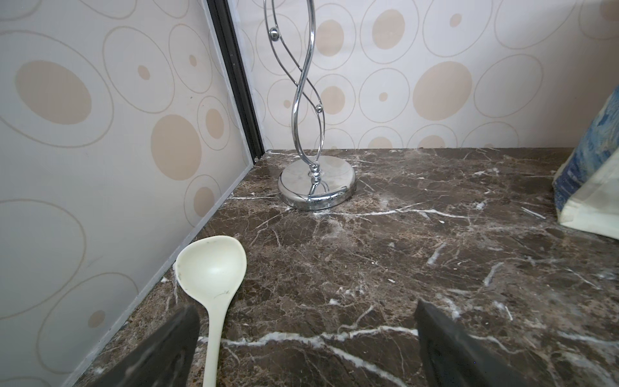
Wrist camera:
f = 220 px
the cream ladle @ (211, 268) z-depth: 25cm
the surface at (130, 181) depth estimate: 30cm
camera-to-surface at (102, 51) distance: 26cm
